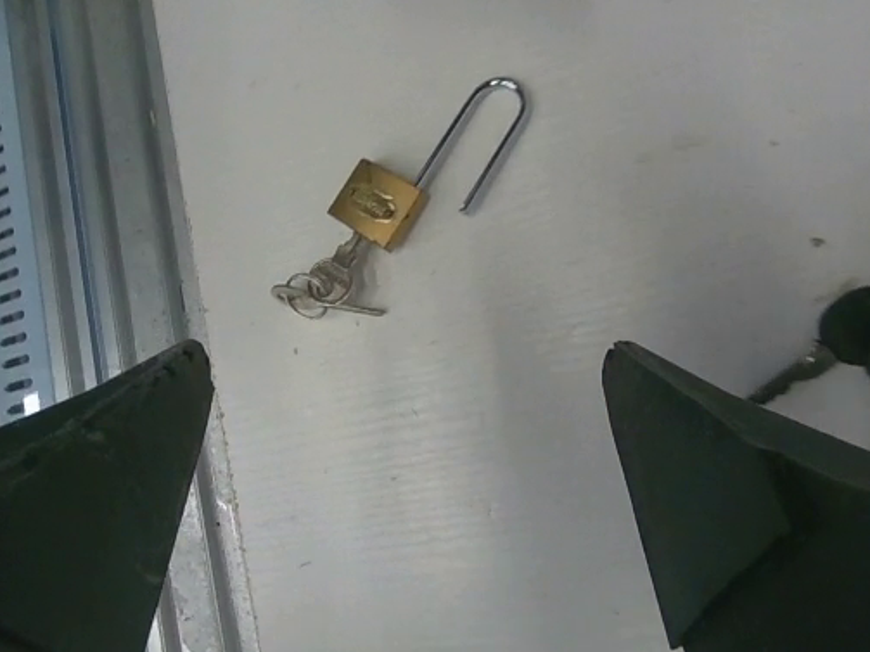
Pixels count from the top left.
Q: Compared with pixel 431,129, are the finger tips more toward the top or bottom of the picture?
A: bottom
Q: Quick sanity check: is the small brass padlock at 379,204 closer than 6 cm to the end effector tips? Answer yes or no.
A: no
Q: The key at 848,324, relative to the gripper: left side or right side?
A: right
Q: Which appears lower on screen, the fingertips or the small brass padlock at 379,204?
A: the fingertips
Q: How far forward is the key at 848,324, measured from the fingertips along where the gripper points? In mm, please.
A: 38
